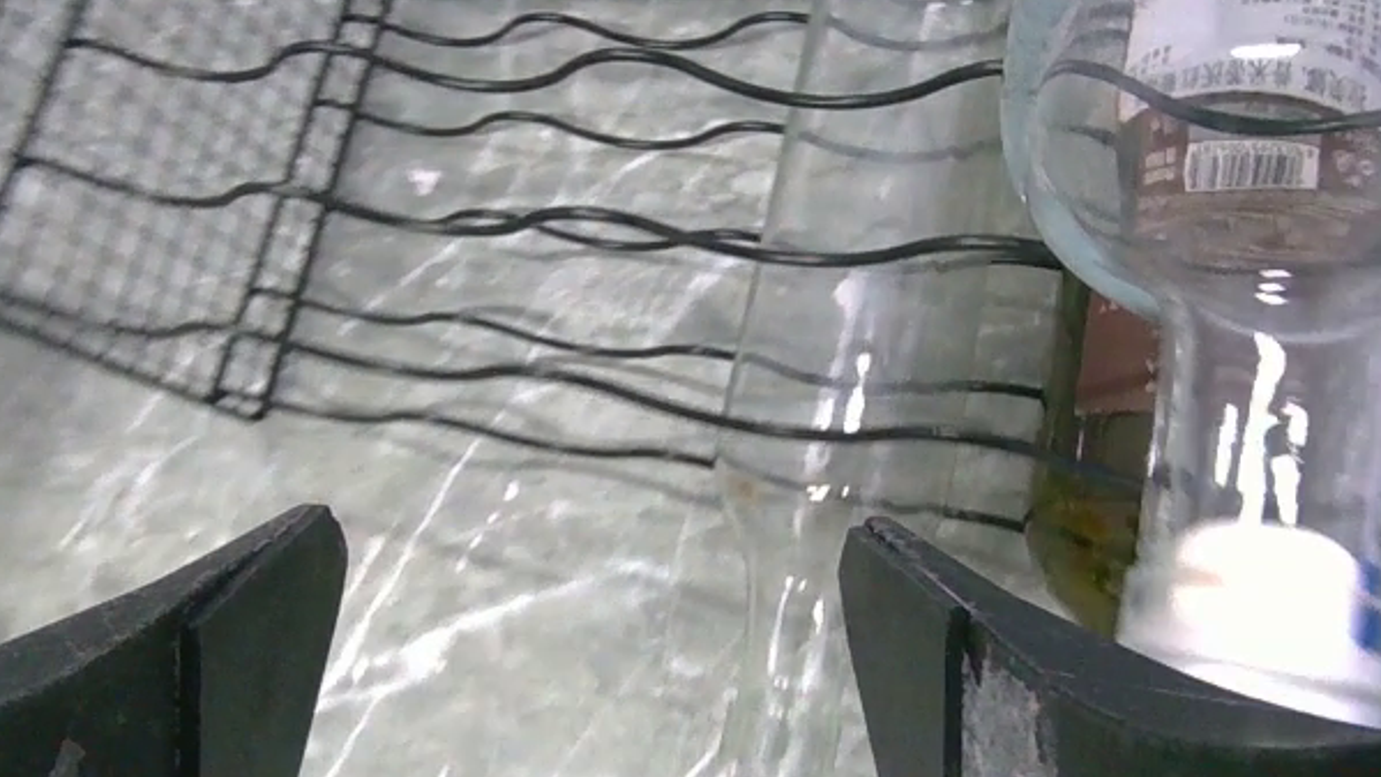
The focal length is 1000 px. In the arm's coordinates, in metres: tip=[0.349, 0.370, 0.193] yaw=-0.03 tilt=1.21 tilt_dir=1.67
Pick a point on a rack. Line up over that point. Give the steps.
Rack: pixel (330, 77)
Going straight down, the gripper lands at: (799, 644)
Error right in the picture: about -0.190 m
Error up in the picture: about 0.245 m
Picture right, in the arm's axes = (cos(yaw), sin(yaw)) = (cos(-0.03), sin(-0.03)) = (1.000, -0.030)
Picture up, in the arm's axes = (-sin(yaw), cos(yaw)) = (0.030, 1.000)
Move = error right * picture right + error up * picture up = -0.190 * (1.000, -0.030) + 0.245 * (0.030, 1.000) = (-0.183, 0.251) m
Target = tip + move = (0.349, 0.370) + (-0.183, 0.251) = (0.166, 0.621) m
Length of the move = sqrt((-0.183)^2 + 0.251^2) = 0.311 m
Lined up before moving (within 0.02 m)? 0.311 >= 0.02, so no
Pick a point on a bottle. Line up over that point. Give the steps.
Bottle: pixel (1098, 418)
Going straight down, the gripper lands at: (799, 644)
Error right in the picture: about 0.085 m
Error up in the picture: about 0.045 m
Picture right, in the arm's axes = (cos(yaw), sin(yaw)) = (cos(-0.03), sin(-0.03)) = (1.000, -0.030)
Picture up, in the arm's axes = (-sin(yaw), cos(yaw)) = (0.030, 1.000)
Move = error right * picture right + error up * picture up = 0.085 * (1.000, -0.030) + 0.045 * (0.030, 1.000) = (0.086, 0.042) m
Target = tip + move = (0.349, 0.370) + (0.086, 0.042) = (0.435, 0.412) m
Length of the move = sqrt(0.086^2 + 0.042^2) = 0.096 m
Lined up before moving (within 0.02 m)? 0.096 >= 0.02, so no
